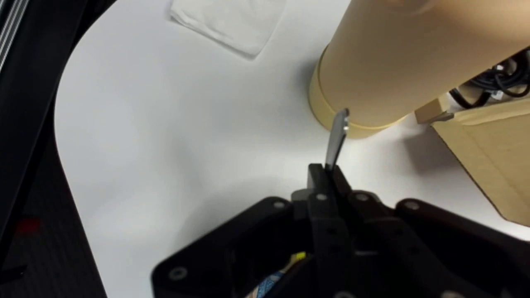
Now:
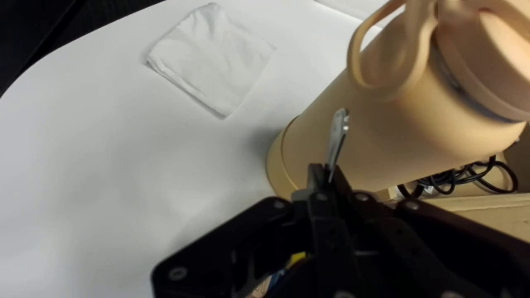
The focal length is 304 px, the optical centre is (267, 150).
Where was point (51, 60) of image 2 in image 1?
[90, 35]
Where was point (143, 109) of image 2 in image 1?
[177, 64]
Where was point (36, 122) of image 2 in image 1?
[92, 94]
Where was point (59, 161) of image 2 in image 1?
[118, 125]
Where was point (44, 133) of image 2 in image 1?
[101, 103]
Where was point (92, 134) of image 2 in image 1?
[138, 96]
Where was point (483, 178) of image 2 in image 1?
out of view
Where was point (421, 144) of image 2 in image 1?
[441, 37]
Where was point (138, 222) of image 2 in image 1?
[193, 168]
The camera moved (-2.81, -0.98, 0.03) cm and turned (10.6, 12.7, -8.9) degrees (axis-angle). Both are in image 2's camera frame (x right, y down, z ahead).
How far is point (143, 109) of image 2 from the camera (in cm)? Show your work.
Same point in image 1: (177, 64)
Lens distortion: small
Corrected for the turn = (177, 64) rotated by (-10.6, -12.7, 8.9) degrees = (114, 99)
Parallax in x = 114 - 143 = -29 px
Pixels from centre = 114 - 267 = -153 px
Depth = (focal length · move right - pixels from centre · move ahead) / parallax = (304 · (-2.81) - (-153) · 0.03) / (-29) = (-854.24 - (-4.59)) / (-29) = -849.65 / (-29) = 29.3 cm
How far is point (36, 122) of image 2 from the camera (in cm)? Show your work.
Same point in image 1: (92, 94)
Lens distortion: small
Corrected for the turn = (92, 94) rotated by (-10.6, -12.7, 8.9) degrees = (3, 111)
Parallax in x = 3 - 36 = -33 px
Pixels from centre = 3 - 267 = -264 px
Depth = (focal length · move right - pixels from centre · move ahead) / parallax = (304 · (-2.81) - (-264) · 0.03) / (-33) = (-854.24 - (-7.92)) / (-33) = -846.32 / (-33) = 25.6 cm
